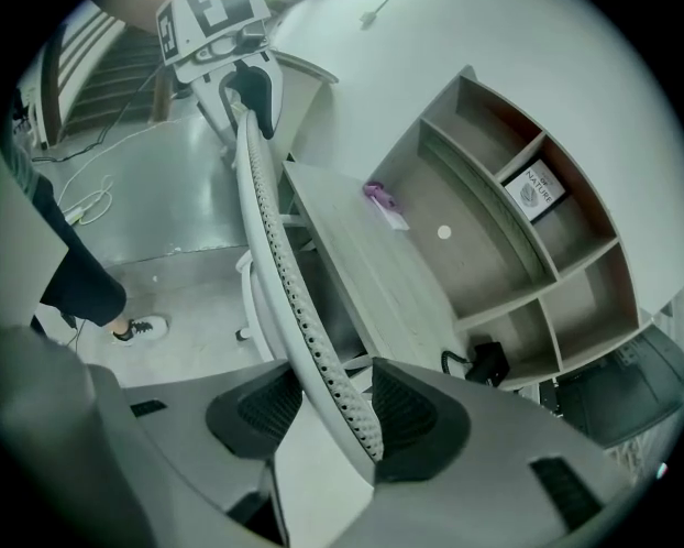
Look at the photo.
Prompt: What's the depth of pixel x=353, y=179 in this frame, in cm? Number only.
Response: 62.0

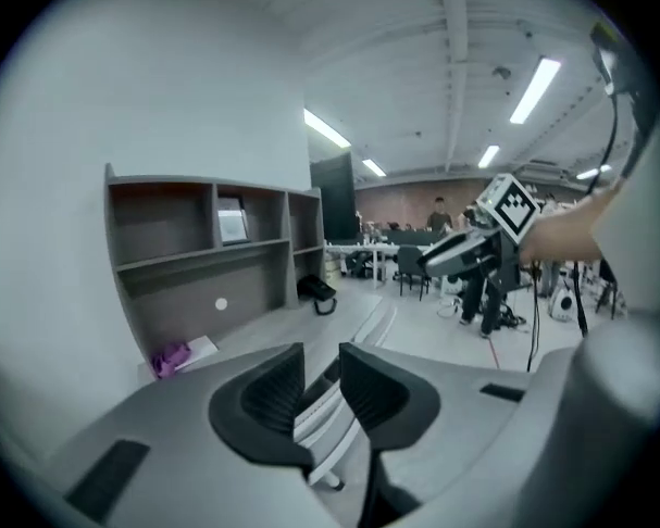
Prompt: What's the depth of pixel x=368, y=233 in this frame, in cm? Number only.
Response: 288.9

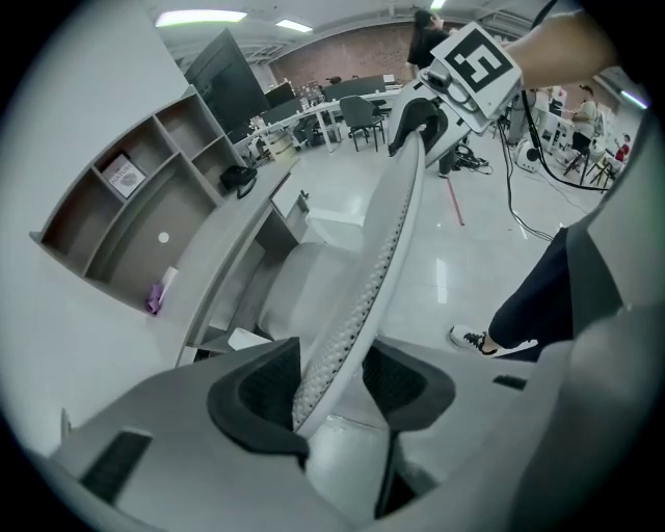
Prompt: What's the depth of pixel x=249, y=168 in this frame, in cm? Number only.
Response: 73.5

